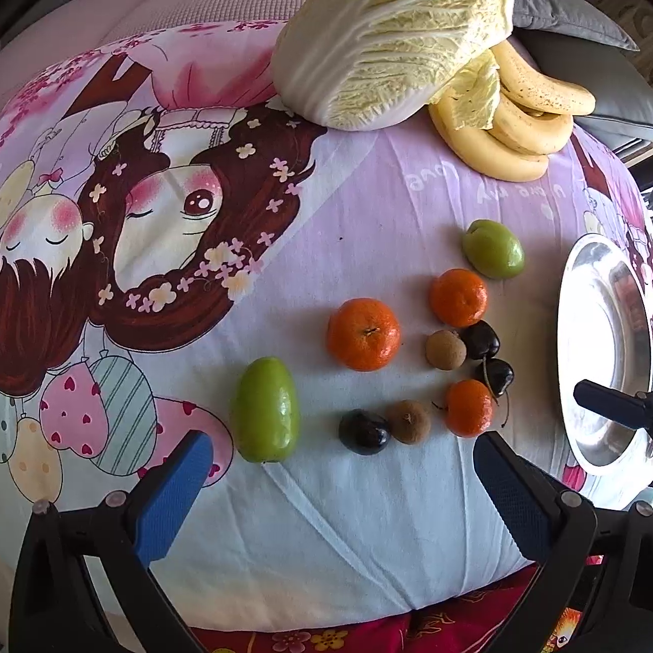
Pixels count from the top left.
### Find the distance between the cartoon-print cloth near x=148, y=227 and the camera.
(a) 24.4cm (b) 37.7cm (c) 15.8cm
(c) 15.8cm

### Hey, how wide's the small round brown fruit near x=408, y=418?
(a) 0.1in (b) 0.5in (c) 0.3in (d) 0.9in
(d) 0.9in

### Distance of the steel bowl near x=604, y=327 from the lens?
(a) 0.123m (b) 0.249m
(b) 0.249m

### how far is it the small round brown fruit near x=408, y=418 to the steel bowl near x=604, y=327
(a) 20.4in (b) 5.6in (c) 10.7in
(c) 10.7in

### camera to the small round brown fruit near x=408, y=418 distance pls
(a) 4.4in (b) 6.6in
(b) 6.6in

